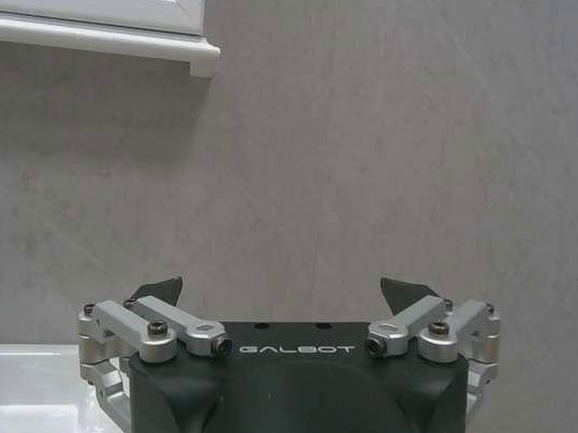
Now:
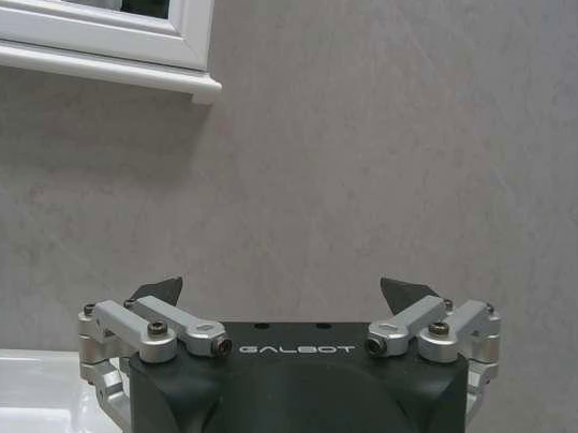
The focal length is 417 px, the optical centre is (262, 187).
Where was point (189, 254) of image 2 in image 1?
[194, 238]
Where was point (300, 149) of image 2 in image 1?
[308, 121]
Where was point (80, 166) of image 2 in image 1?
[75, 148]
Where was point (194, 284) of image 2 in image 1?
[201, 271]
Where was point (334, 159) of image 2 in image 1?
[344, 130]
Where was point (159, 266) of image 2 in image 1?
[163, 251]
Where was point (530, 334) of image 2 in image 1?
[560, 311]
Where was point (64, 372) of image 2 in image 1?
[68, 366]
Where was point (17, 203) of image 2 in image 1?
[10, 189]
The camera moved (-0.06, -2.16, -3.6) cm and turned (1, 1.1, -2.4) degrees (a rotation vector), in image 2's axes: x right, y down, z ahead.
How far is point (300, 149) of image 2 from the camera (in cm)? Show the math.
Match in image 1: (308, 121)
Lens distortion: small
With the camera's turn undone = (308, 121) rotated by (-1, -1.1, 2.4) degrees = (302, 130)
Shift in y = 130 - 149 = -19 px
Pixels from centre = 130 - 187 = -57 px
Depth = (focal length * move down - pixels from centre * move ahead) / shift = (417 * (-2.16) - (-57) * (-3.6)) / (-19) = (-900.72 - 205.2) / (-19) = -1105.92 / (-19) = 58.2 cm
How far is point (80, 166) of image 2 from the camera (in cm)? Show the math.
Match in image 1: (75, 148)
Lens distortion: small
With the camera's turn undone = (75, 148) rotated by (-1, -1.1, 2.4) degrees = (67, 147)
Shift in y = 147 - 166 = -19 px
Pixels from centre = 147 - 187 = -40 px
Depth = (focal length * move down - pixels from centre * move ahead) / shift = (417 * (-2.16) - (-40) * (-3.6)) / (-19) = (-900.72 - 144) / (-19) = -1044.72 / (-19) = 55.0 cm
